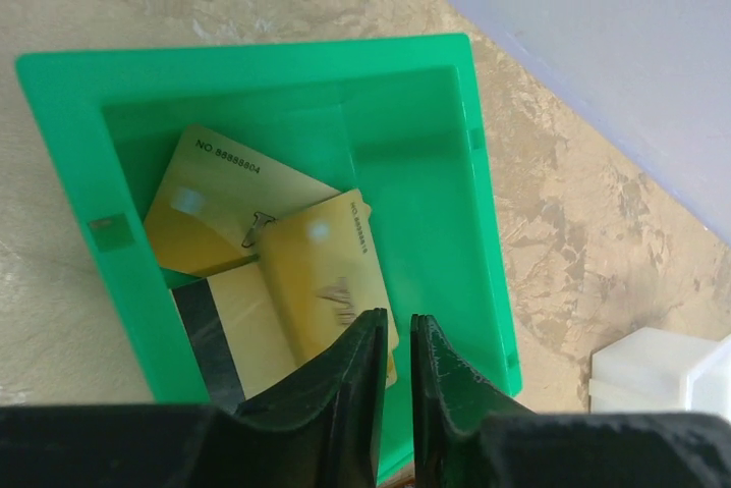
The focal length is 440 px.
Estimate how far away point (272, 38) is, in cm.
18.3
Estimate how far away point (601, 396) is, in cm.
36.3
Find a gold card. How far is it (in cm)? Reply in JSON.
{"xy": [230, 188], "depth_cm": 16.8}
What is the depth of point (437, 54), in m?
0.138
